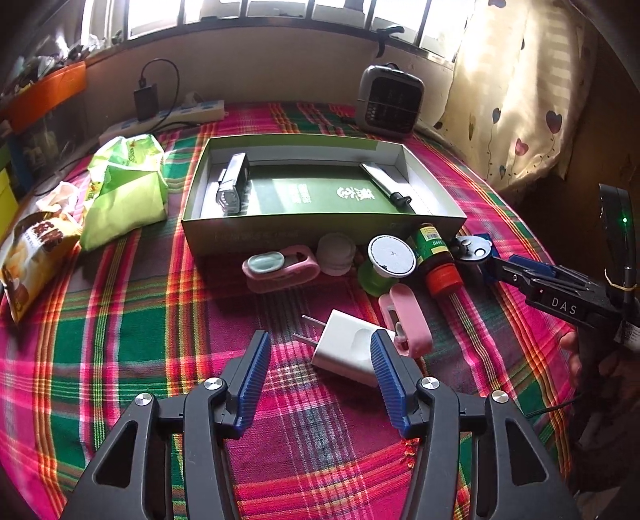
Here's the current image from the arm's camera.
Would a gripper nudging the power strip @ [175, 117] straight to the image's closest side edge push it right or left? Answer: Left.
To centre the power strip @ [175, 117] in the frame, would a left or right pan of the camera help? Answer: Left.
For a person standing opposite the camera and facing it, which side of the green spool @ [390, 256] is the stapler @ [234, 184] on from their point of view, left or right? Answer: Right.
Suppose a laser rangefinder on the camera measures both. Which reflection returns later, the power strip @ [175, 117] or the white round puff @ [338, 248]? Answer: The power strip.
